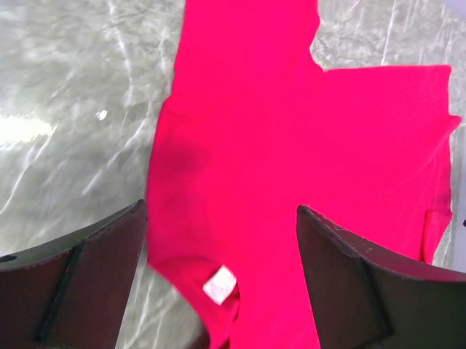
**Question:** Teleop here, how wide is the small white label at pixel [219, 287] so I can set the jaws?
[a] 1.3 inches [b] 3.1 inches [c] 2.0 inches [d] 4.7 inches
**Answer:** a

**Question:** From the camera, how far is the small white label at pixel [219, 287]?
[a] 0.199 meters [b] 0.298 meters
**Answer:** b

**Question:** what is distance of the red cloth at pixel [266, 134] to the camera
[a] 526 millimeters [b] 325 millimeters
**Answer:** b

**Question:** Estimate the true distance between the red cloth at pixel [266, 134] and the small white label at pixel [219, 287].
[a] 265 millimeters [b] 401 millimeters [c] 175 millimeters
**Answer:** c

